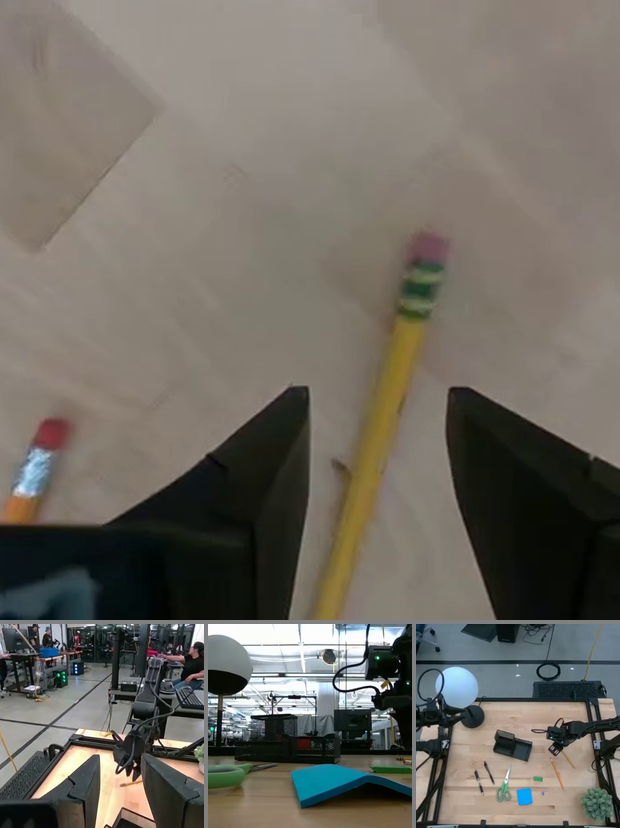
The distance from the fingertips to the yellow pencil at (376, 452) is four centimetres.
